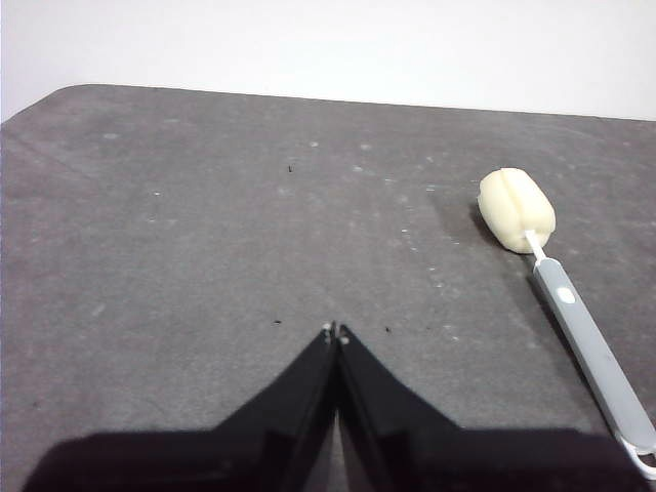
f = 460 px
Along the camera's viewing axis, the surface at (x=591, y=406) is 27 cm out.
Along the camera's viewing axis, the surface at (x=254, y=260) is 36 cm out.
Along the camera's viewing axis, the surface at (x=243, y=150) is 54 cm out.
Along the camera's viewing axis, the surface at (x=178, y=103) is 66 cm out.
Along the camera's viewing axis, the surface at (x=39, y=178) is 44 cm out.
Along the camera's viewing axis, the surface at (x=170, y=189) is 44 cm out.
